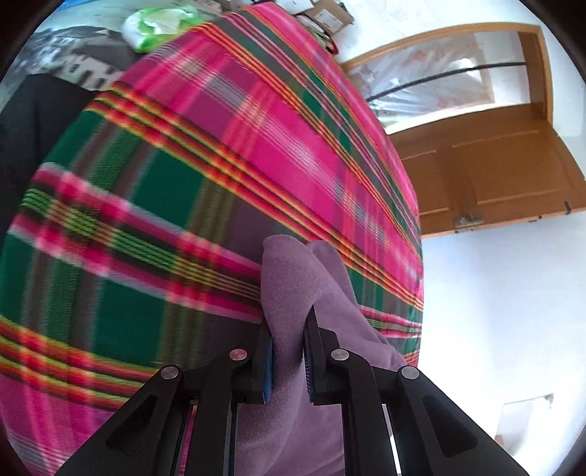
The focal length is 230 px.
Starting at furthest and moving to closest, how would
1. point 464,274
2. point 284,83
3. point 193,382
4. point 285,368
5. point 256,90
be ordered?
1. point 464,274
2. point 284,83
3. point 256,90
4. point 285,368
5. point 193,382

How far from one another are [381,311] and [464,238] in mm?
1365

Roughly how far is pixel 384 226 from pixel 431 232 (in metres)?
1.000

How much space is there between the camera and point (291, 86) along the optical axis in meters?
0.216

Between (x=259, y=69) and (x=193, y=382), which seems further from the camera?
(x=259, y=69)

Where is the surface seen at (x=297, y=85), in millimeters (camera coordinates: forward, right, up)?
(228, 7, 209)

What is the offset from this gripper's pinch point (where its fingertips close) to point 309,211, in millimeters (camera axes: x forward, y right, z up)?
(68, 15, 70)

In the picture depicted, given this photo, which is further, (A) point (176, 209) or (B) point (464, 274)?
(B) point (464, 274)

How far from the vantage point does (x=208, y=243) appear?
118mm

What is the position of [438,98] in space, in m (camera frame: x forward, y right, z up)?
(1.192, 1.164, 1.213)

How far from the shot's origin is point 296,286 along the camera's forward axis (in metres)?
0.126

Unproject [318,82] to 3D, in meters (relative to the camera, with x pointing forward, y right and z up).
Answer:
(0.272, 0.039, 0.259)

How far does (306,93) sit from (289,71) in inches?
1.51

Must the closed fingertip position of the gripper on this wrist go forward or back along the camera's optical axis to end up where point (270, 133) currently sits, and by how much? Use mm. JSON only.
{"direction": "forward", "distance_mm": 44}

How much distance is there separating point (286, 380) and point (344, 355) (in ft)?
0.123

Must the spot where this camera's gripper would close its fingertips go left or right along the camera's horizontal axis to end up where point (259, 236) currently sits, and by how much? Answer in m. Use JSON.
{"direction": "left", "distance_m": 0.021}

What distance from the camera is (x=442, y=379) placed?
1019mm

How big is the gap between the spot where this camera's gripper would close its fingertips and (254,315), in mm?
24

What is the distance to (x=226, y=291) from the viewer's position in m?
0.123

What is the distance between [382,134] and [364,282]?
1.419ft

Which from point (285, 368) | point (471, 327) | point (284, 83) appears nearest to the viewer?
point (285, 368)

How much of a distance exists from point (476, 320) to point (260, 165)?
1.523 meters

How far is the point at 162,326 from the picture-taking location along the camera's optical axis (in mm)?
91

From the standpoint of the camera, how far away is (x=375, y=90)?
131.3 centimetres

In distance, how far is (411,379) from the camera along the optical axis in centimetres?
6.2

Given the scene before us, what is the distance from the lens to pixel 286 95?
20.5cm

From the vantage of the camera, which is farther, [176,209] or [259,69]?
[259,69]
